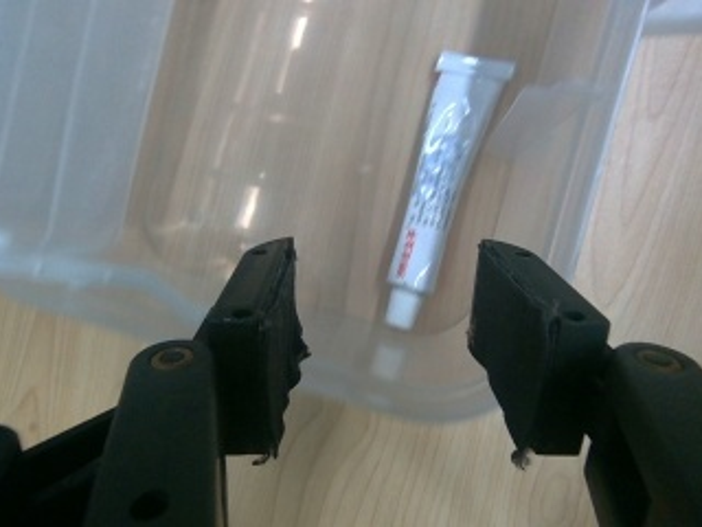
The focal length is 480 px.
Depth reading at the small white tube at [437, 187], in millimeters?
I'd estimate 231 mm.

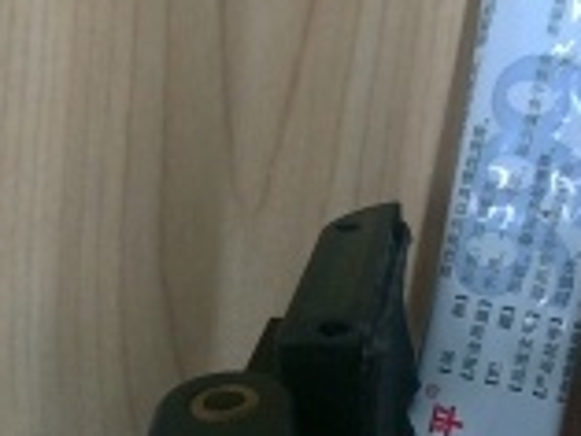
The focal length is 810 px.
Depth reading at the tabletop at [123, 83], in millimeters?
I'd estimate 122 mm.

